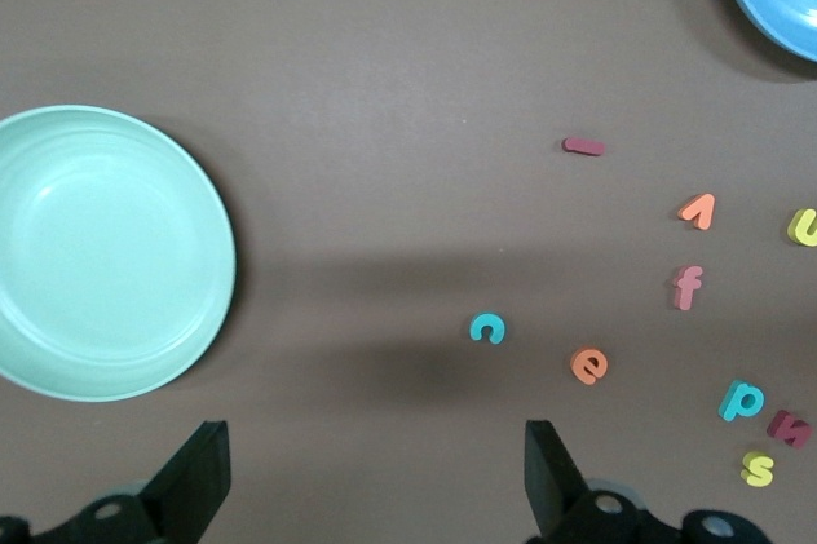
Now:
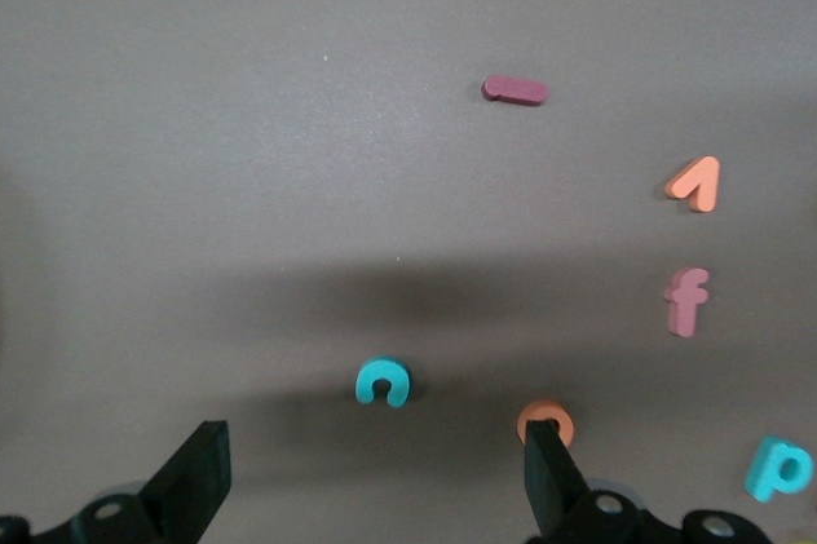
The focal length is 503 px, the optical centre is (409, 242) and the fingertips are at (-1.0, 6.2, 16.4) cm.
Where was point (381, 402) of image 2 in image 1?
[486, 340]
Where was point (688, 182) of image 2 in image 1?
[693, 210]
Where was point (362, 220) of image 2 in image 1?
[479, 224]
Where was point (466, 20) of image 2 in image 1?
[554, 99]
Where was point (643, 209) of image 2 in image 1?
[662, 226]
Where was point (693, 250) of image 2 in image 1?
[693, 254]
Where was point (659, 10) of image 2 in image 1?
[681, 95]
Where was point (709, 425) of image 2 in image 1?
[696, 370]
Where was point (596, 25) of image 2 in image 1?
[639, 104]
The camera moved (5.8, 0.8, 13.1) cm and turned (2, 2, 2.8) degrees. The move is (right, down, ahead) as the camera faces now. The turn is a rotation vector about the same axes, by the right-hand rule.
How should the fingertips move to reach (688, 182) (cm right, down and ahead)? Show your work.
Match in image 1: (693, 210)
Lens distortion: small
Without the rotation = (693, 210) rotated by (-2, -2, -2.8) degrees = (668, 215)
Parallax in y = 215 - 182 = 33 px
Pixels from centre = 215 - 242 = -27 px
Depth = (focal length * move down - pixels from centre * move ahead) / parallax = (503 * 0.8 - (-27) * 13.1) / 33 = (402.4 - (-353.7)) / 33 = 756.1 / 33 = 22.9 cm
Right of the camera = (x - centre x) * depth / focal length = (688 - 409) * 22.9 / 503 = 12.7 cm
Down from the camera = (y - centre y) * depth / focal length = (182 - 242) * 22.9 / 503 = -2.7 cm
Offset = (right, down, depth) - fingertips = (12.7, -2.7, 22.9) - (-1.0, 6.2, 16.4) = (13.7, -8.9, 6.5) cm
Between the fingers? no
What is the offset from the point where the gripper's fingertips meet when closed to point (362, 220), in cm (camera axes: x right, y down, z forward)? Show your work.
Match in image 1: (479, 224)
Lens distortion: small
Without the rotation = (479, 224) rotated by (-2, -2, -2.8) degrees = (461, 239)
Parallax in x = 461 - 362 = 99 px
Pixels from centre = 461 - 409 = 52 px
Depth = (focal length * move right - pixels from centre * move ahead) / parallax = (503 * 5.8 - 52 * 13.1) / 99 = (2917.4 - 681.2) / 99 = 2236.2 / 99 = 22.6 cm
Right of the camera = (x - centre x) * depth / focal length = (362 - 409) * 22.6 / 503 = -2.1 cm
Down from the camera = (y - centre y) * depth / focal length = (220 - 242) * 22.6 / 503 = -1.0 cm
Offset = (right, down, depth) - fingertips = (-2.1, -1.0, 22.6) - (-1.0, 6.2, 16.4) = (-1.1, -7.2, 6.2) cm
Between the fingers? no
